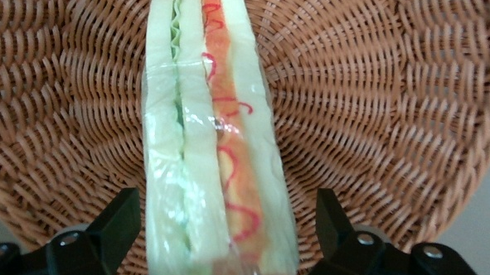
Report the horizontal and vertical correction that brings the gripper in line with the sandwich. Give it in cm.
left: 0.5 cm; up: 4.2 cm
